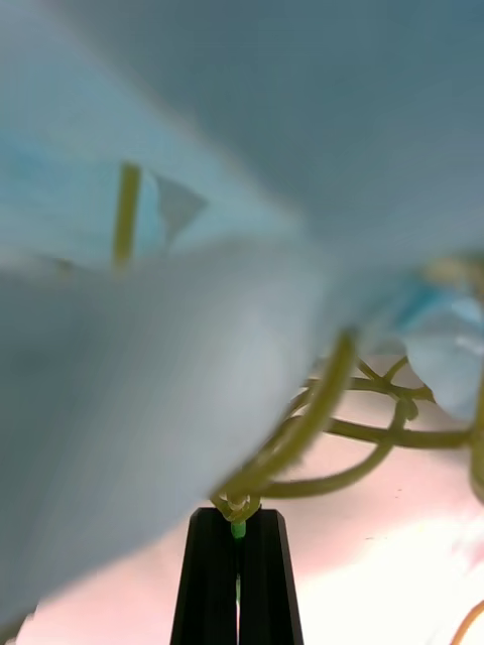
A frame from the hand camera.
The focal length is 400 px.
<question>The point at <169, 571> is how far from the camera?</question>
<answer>13.8 cm</answer>
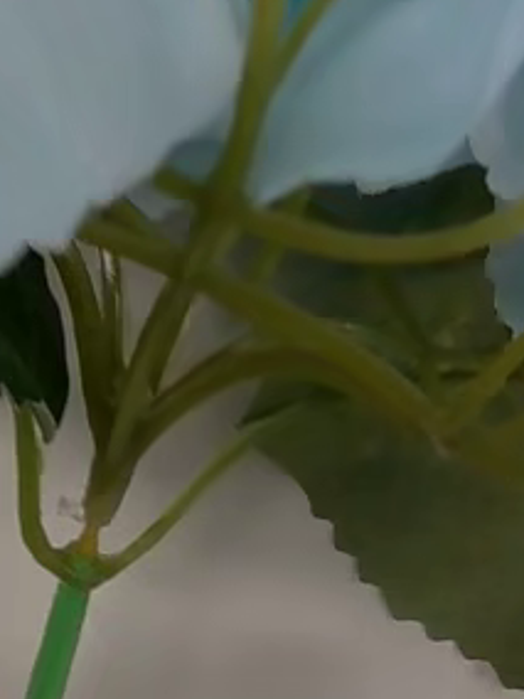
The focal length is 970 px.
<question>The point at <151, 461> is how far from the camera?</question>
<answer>13.1 cm</answer>
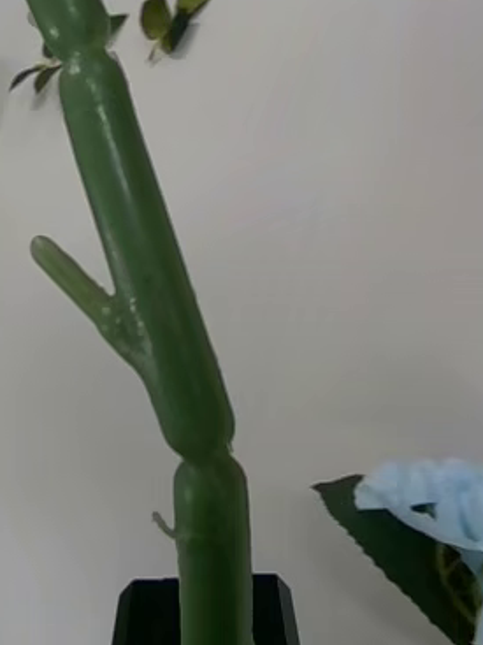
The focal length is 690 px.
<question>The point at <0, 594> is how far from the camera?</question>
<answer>61.3 cm</answer>
